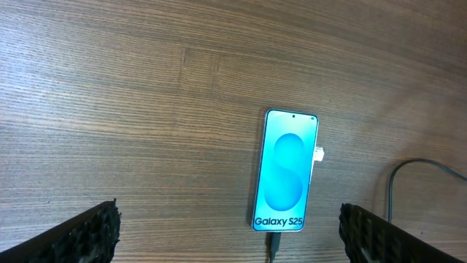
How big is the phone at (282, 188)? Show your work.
Physical size ≈ 14.4 cm
Endpoints: (278, 231), (292, 112)
Apparent size = √((292 − 278)² + (231 − 112)²) = 120 px
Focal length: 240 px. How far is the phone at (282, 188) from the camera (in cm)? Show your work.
Distance = focal length × physical size ÷ apparent size = 240 × 14.4 ÷ 120 = 28.8 cm
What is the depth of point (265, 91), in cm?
27.9
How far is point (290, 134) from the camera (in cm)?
28.2
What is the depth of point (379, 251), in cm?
7.5
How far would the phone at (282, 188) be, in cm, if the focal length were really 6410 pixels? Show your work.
Distance = focal length × physical size ÷ apparent size = 6410 × 14.4 ÷ 120 = 769.2 cm
